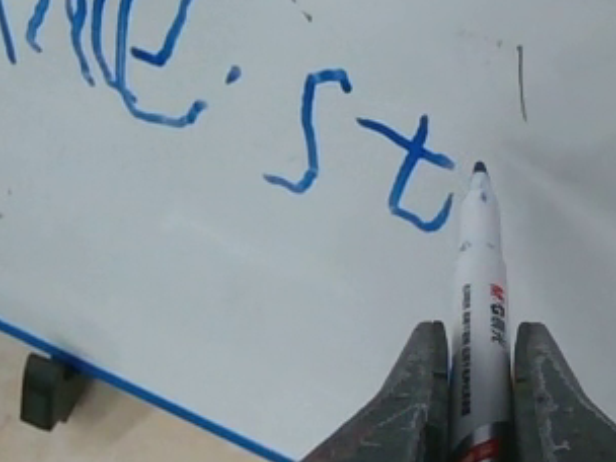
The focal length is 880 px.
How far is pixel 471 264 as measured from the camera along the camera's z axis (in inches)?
6.09

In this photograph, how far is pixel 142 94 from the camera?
0.272 meters

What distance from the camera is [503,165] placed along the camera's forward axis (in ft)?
0.711

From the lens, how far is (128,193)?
0.977 feet

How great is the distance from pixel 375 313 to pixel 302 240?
3.1 cm

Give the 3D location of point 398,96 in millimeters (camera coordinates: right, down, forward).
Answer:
(23, -34, 224)

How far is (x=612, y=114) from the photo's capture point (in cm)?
19.4

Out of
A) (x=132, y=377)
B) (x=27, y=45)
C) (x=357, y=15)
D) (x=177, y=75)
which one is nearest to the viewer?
(x=357, y=15)

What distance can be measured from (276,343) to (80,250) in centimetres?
7.8

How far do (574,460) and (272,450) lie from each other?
0.846 ft

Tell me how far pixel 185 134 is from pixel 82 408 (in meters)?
0.159

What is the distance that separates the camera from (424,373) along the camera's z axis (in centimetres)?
11.0

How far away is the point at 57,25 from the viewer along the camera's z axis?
27.4 centimetres

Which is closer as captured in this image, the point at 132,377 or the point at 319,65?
the point at 319,65

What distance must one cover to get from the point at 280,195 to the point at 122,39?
62 mm

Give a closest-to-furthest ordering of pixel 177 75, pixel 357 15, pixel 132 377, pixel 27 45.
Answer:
pixel 357 15 → pixel 177 75 → pixel 27 45 → pixel 132 377

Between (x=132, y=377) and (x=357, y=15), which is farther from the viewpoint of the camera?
(x=132, y=377)

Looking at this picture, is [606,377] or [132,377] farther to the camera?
[132,377]

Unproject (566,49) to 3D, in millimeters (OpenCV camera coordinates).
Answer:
(58, -41, 192)

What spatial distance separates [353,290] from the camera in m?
0.267

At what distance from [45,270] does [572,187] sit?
0.679 feet

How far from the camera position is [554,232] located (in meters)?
0.218

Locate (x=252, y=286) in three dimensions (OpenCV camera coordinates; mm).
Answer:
(-16, 18, 290)
